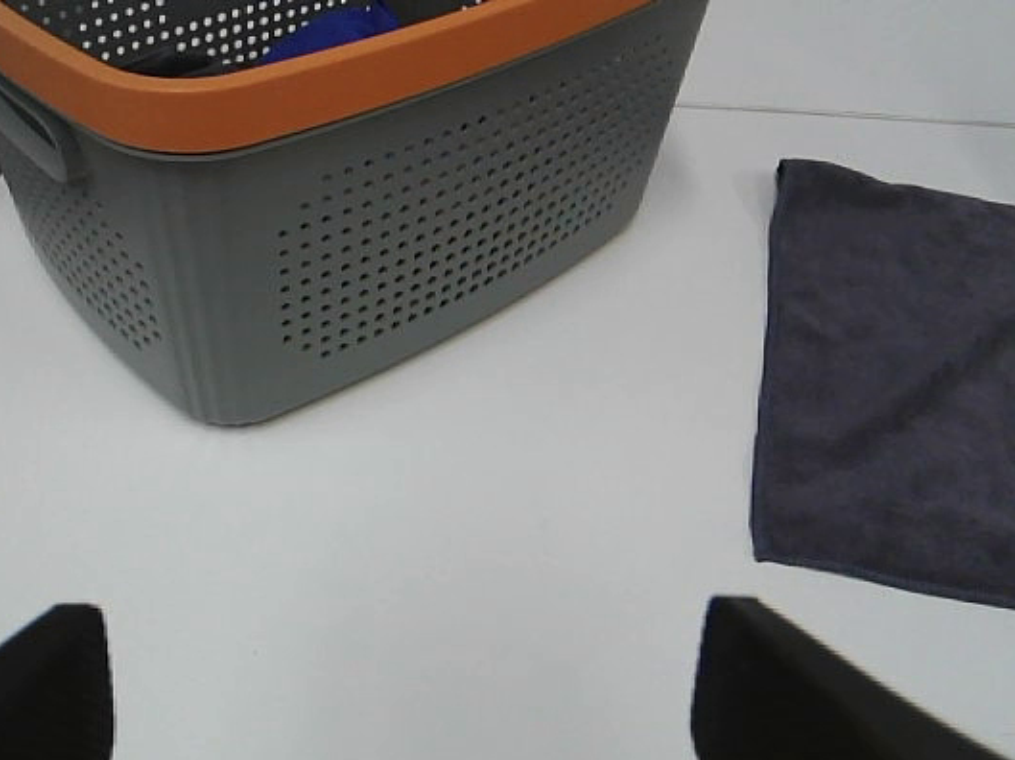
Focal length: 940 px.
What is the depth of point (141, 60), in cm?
57.2
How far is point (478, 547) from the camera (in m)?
0.434
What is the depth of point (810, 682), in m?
0.095
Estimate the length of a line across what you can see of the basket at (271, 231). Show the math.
Real size ≈ 35.0 cm
Edges: (20, 212), (634, 212)
Size in pixels = 634 - 20 = 614 px
